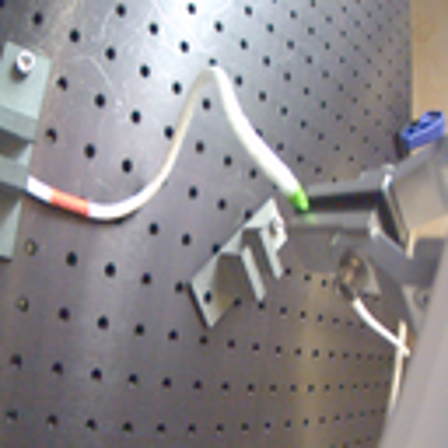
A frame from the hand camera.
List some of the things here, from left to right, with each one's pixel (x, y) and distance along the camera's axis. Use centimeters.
gray metal bracket: [22, 75]; 17.5 cm
gray metal bracket: [239, 267]; 24.4 cm
blue plastic clip: [428, 127]; 41.4 cm

